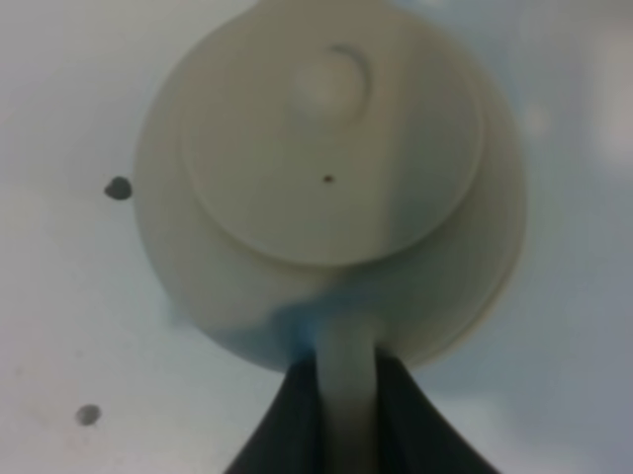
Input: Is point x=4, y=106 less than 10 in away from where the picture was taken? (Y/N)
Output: Y.
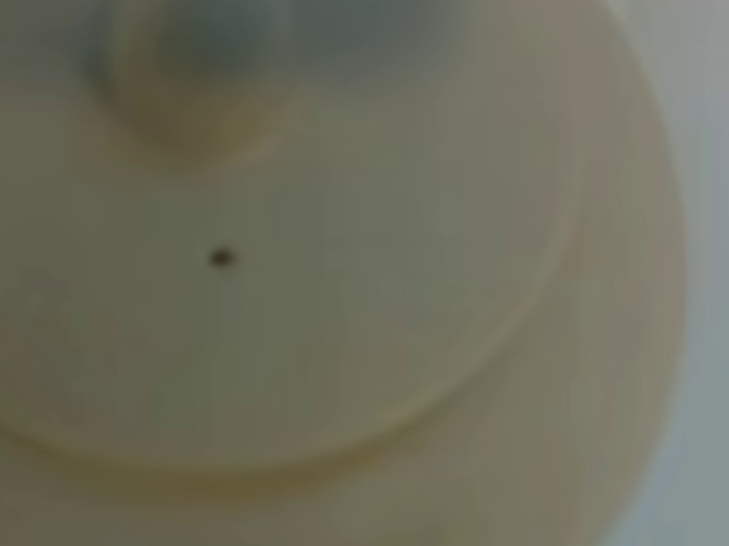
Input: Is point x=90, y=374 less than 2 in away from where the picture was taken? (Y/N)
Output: N.
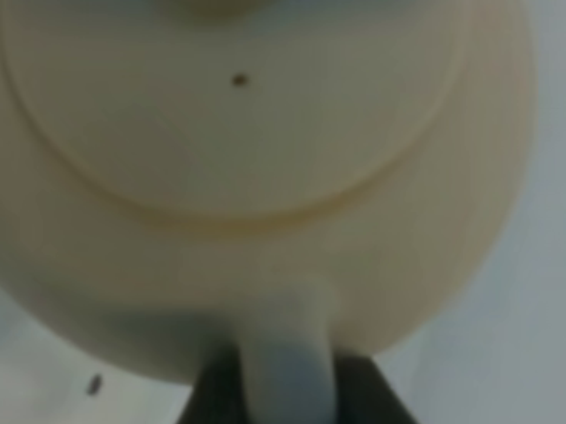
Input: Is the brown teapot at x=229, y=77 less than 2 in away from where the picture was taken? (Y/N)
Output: N.
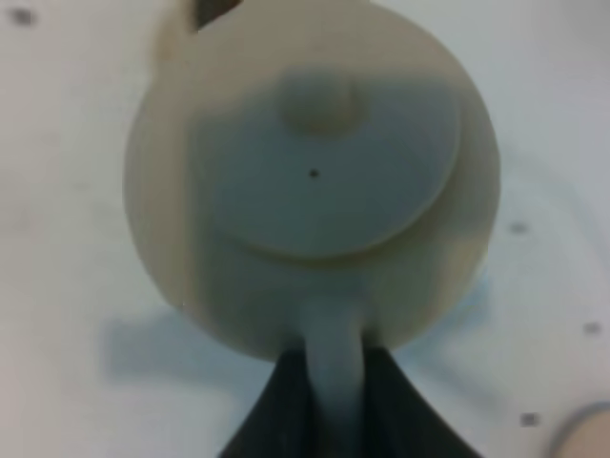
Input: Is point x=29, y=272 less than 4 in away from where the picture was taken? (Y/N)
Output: N.
